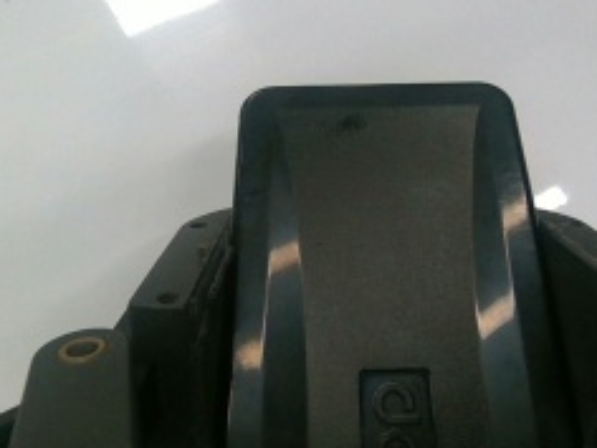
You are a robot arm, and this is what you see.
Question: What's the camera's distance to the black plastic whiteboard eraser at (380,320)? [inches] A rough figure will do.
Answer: Approx. 3 inches.

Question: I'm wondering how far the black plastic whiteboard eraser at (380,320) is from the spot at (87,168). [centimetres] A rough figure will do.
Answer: Approx. 9 centimetres.

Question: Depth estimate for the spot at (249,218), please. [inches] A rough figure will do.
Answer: Approx. 3 inches.

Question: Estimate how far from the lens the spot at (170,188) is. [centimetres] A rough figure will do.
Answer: Approx. 13 centimetres.

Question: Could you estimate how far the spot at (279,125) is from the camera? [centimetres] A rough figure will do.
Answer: Approx. 9 centimetres.

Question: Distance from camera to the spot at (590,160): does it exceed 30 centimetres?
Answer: Nope.

